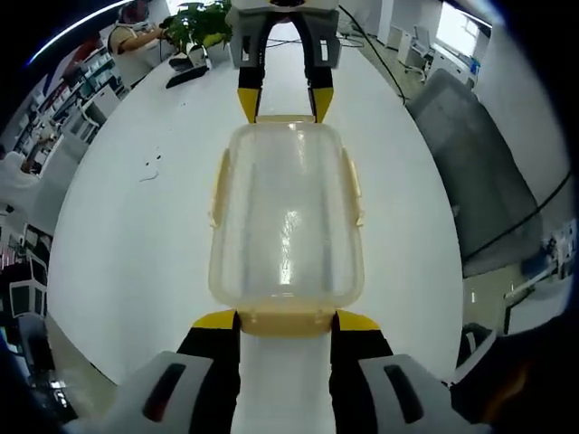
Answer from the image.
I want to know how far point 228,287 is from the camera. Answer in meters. The depth is 0.124 meters.
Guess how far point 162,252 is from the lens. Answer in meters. Around 0.252 meters.
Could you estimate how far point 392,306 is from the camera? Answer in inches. Close to 8.2 inches.
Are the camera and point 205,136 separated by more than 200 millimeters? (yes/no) yes
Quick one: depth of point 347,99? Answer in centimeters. Somewhere near 35.9 centimeters.
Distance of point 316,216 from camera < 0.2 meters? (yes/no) yes
